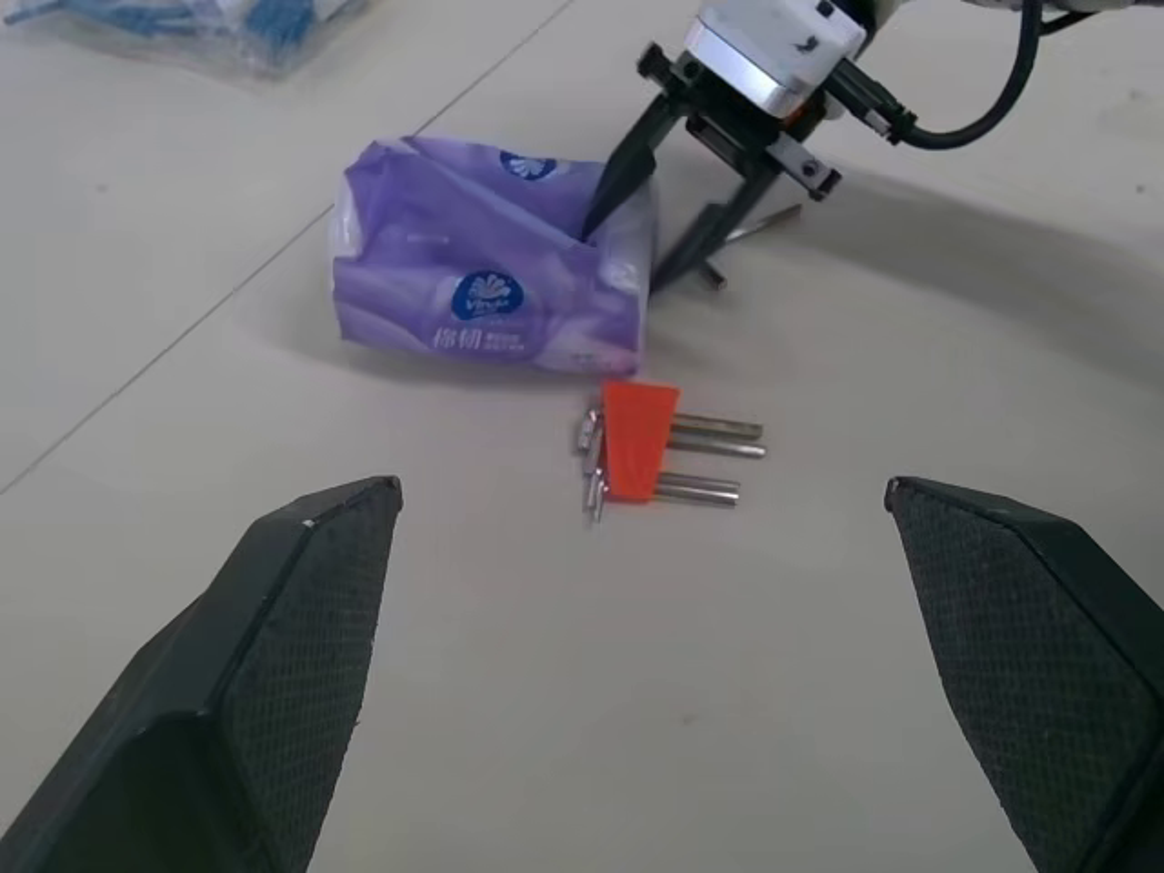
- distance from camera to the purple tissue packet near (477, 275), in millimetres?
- 266 millimetres
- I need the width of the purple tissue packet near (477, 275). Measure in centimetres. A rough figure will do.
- 12 centimetres
